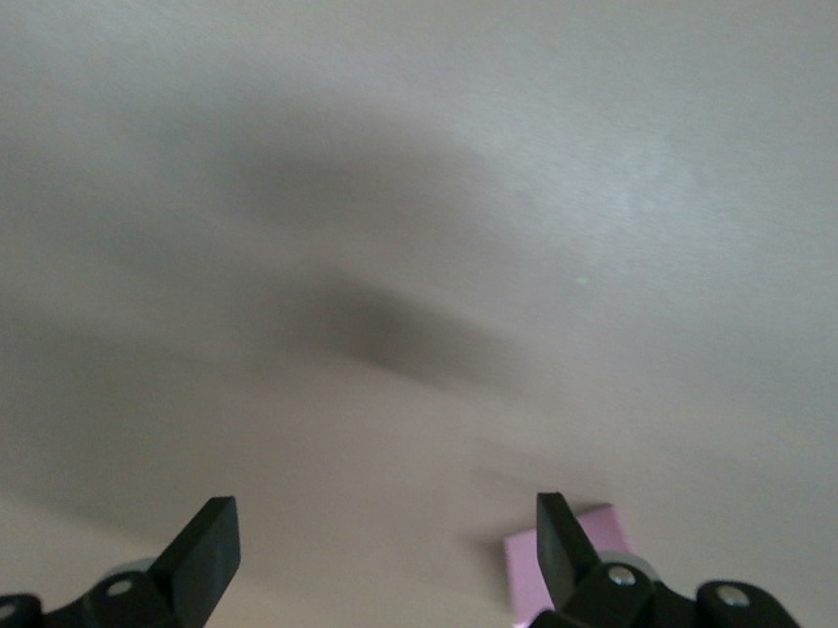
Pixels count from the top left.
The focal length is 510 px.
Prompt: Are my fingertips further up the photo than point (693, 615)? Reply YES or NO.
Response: YES.

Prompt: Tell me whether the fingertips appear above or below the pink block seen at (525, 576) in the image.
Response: Above.

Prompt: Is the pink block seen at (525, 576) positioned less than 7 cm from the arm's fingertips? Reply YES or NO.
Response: NO.

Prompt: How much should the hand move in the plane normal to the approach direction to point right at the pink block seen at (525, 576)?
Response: 6.5 cm to the right / 8.4 cm down.

